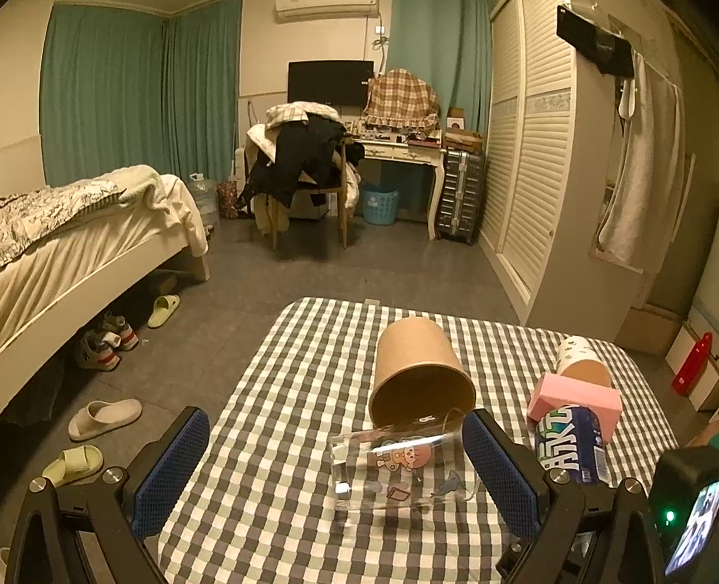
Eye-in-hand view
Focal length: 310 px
(1) checking depth order, the spot at pixel (x=180, y=498) or the spot at pixel (x=249, y=382) nearer the camera?
Solution: The spot at pixel (x=180, y=498) is closer to the camera.
(2) checking depth order, the spot at pixel (x=553, y=439) or the spot at pixel (x=340, y=488) nearer the camera?
Solution: The spot at pixel (x=340, y=488) is closer to the camera.
(3) checking depth order, the spot at pixel (x=150, y=372) or the spot at pixel (x=568, y=425) nearer the camera?
Solution: The spot at pixel (x=568, y=425) is closer to the camera.
(4) From where this photo was taken, how far away is the spot at pixel (x=422, y=543)? Round it.
Solution: That's 16cm.
(5) Measure the spot at pixel (x=340, y=488) to the spot at pixel (x=180, y=498), straight line. Round it.
Solution: Looks like 13cm.
(6) Measure the straight-line distance from the spot at pixel (x=422, y=543) to the spot at pixel (x=553, y=439). Round it.
Solution: That's roughly 13cm.
(7) I'm wondering how far the spot at pixel (x=150, y=372) is from the spot at pixel (x=568, y=425). Round it.
Solution: Looks like 118cm.
